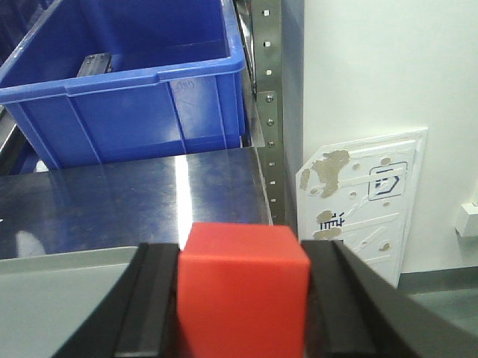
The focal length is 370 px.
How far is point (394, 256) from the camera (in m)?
1.089
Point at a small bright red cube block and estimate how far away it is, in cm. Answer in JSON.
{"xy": [243, 287], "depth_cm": 8.9}
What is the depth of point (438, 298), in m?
1.249
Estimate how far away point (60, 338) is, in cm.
32.9
